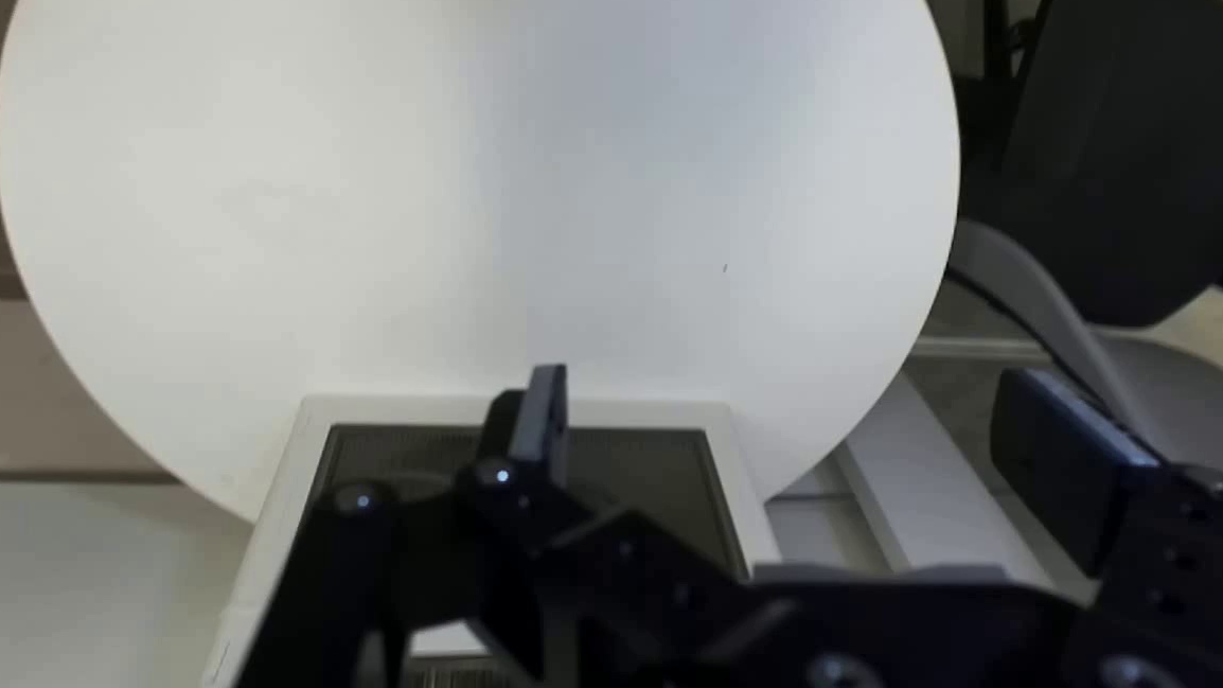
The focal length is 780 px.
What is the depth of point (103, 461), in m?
1.103
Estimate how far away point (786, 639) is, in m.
0.077
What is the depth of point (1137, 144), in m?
1.390
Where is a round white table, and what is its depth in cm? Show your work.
Position in the image: (480, 157)
Edges: (5, 221), (953, 221)
Size in pixels = 953 - 5 = 948 px
Actual size ≈ 91.1 cm
Depth = focal length * actual size / size in pixels = 780 * 91.1 / 948 = 75.0 cm
